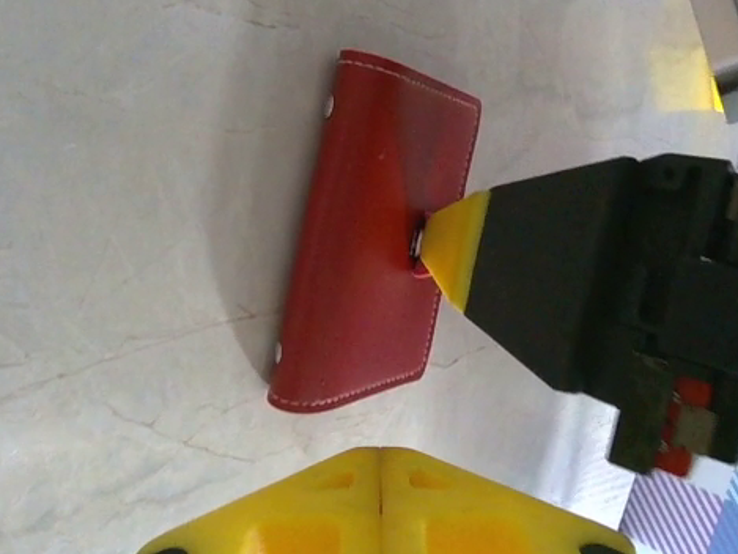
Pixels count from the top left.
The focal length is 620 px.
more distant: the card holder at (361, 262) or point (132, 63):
the card holder at (361, 262)
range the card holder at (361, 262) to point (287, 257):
2.3 centimeters
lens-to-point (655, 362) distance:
12.4 centimeters
